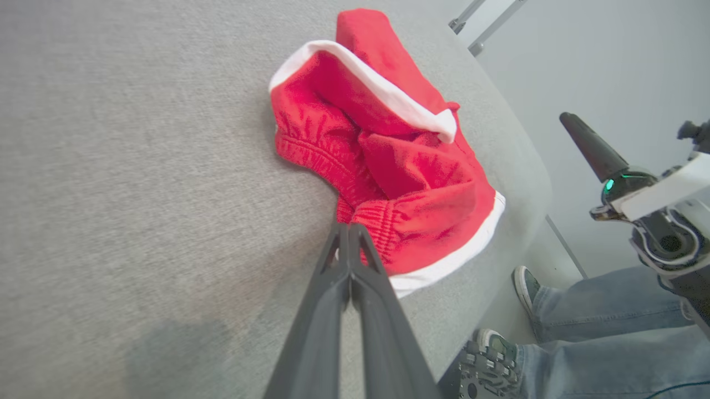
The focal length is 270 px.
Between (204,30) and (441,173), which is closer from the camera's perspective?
(441,173)

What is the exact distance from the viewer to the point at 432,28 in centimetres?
53.3

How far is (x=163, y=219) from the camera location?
0.445 ft

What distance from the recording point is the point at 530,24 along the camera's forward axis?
3.098 feet

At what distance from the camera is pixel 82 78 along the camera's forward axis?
141 mm

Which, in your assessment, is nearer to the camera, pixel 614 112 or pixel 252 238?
pixel 252 238

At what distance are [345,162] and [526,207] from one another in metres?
0.334

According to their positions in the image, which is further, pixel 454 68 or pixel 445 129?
pixel 454 68

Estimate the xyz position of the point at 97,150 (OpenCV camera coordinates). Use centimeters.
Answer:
(-12.8, -2.3, 13.1)

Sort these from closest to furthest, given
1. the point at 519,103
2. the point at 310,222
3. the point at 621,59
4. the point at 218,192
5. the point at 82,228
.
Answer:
the point at 82,228
the point at 218,192
the point at 310,222
the point at 621,59
the point at 519,103

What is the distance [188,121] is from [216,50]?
71mm

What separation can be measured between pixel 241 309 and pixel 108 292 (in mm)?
58

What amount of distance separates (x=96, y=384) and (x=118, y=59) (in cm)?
17.1

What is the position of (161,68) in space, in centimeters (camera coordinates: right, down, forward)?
(-12.2, -8.1, 16.7)

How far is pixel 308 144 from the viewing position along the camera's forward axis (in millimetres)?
176

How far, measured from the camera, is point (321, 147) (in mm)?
179

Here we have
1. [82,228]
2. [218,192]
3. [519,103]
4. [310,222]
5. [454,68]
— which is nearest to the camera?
[82,228]

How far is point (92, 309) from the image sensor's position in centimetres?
10.9

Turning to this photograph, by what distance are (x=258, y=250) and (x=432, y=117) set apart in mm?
129

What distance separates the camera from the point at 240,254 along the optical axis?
0.151m

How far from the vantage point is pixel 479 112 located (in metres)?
0.444

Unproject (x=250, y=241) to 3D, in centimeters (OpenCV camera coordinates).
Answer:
(-5.9, 2.7, 15.6)

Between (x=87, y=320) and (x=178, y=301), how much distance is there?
0.034 m
